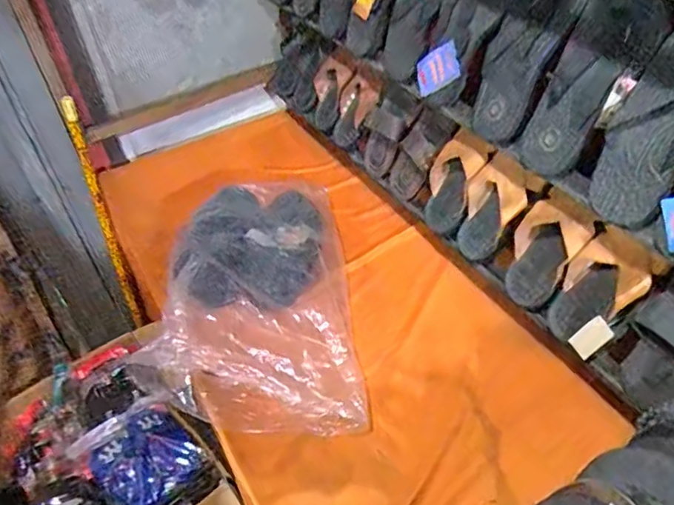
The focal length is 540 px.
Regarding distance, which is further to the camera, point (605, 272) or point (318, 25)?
point (318, 25)

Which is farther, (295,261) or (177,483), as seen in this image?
(177,483)

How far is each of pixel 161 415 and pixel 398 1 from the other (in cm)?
98.4

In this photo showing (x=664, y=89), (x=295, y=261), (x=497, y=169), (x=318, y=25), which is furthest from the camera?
(x=318, y=25)

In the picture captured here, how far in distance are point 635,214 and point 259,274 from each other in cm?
56.0

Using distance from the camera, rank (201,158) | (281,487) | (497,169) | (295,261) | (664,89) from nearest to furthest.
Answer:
(664,89), (281,487), (497,169), (295,261), (201,158)

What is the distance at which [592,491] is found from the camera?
1.902 feet

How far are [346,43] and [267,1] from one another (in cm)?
29.3

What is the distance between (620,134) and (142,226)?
3.498 feet

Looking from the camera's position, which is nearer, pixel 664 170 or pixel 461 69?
pixel 664 170

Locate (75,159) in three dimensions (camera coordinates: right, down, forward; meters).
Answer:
(-0.564, -0.200, 1.167)

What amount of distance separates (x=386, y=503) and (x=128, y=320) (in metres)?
0.999

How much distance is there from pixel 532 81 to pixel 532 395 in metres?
0.491

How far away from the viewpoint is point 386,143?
1.047 meters

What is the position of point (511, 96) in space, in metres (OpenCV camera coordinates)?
(0.237, -0.212, 0.737)

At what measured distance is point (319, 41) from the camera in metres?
1.156

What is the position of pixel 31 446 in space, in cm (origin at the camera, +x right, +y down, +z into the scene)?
(-72.2, 45.9, 128.0)

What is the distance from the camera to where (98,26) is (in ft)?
4.011

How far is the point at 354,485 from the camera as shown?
30.14 inches

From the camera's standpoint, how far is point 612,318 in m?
0.730

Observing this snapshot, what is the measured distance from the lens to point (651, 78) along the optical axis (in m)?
0.604

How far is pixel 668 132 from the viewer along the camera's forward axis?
587mm

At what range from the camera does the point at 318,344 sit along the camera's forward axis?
0.899 metres
